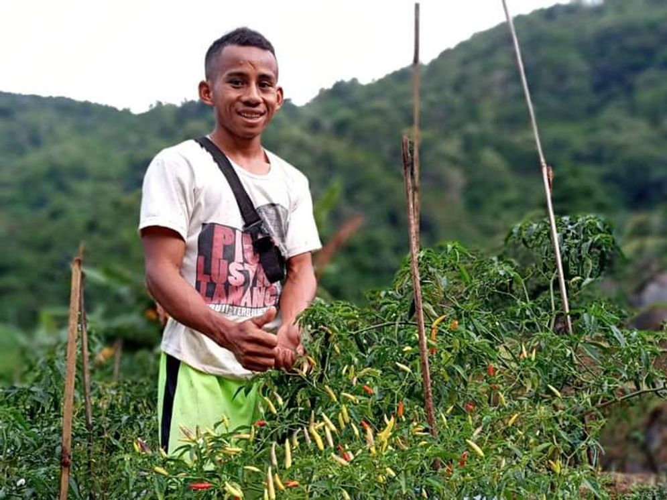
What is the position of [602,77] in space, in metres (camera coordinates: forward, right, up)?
(34.09, 8.56, 5.49)

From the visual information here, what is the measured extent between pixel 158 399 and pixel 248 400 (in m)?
0.21

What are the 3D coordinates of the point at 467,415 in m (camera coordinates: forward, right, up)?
(2.07, 0.26, -0.32)

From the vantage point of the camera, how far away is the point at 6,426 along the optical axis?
2.45 meters

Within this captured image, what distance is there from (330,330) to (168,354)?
1.58 feet

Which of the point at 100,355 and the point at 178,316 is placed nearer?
the point at 178,316

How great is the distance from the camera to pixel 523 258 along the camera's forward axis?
3.38m

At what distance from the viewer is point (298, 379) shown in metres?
2.25

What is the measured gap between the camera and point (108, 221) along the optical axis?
22.6 metres

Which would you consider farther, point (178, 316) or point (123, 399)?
point (123, 399)

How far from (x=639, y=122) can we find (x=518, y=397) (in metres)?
30.5

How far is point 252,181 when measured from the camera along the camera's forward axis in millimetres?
2545

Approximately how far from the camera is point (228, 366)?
8.04 ft

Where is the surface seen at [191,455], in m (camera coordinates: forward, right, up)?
(2.05, -0.27, -0.39)

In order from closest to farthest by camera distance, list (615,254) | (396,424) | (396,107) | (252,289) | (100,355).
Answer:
1. (396,424)
2. (252,289)
3. (615,254)
4. (100,355)
5. (396,107)

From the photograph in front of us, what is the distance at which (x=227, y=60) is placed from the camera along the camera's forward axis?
8.34ft

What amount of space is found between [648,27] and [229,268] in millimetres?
34011

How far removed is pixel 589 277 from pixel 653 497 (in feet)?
2.01

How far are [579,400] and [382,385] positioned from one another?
0.40m

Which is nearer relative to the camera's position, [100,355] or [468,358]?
[468,358]

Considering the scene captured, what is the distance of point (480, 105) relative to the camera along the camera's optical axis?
33.9 metres

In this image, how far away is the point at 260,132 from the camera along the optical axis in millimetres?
2562

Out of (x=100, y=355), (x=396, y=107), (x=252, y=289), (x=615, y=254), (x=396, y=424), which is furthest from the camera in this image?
(x=396, y=107)
